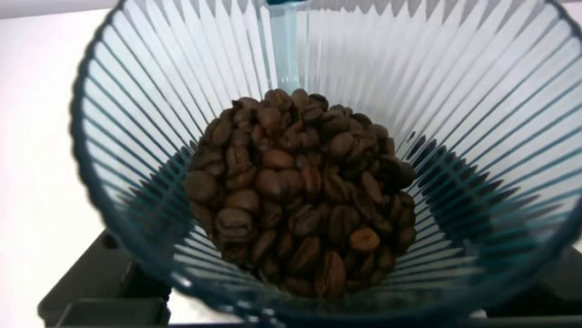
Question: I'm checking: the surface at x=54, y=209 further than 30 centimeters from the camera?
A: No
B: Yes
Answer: A

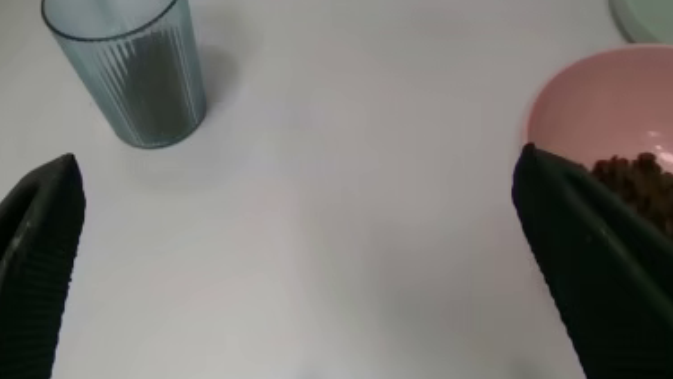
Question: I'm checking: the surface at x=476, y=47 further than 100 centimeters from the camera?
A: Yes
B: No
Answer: B

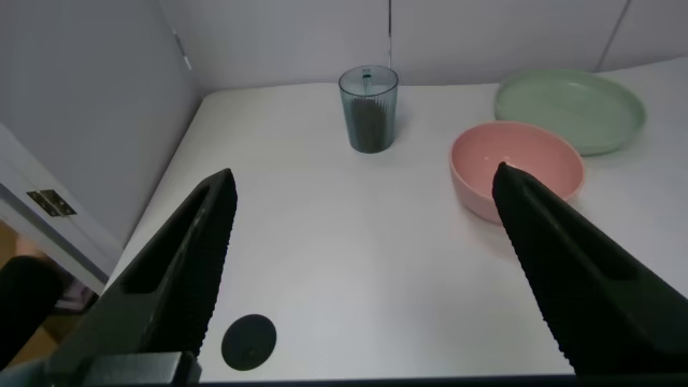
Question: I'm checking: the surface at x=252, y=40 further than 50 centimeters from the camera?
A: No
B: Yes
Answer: B

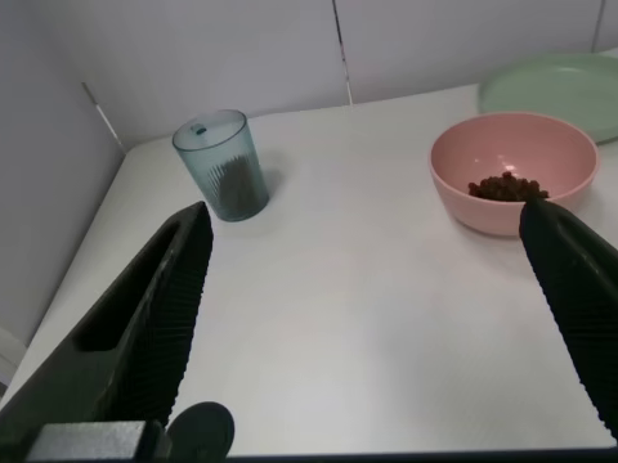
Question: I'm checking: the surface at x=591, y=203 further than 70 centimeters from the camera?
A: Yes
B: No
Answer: B

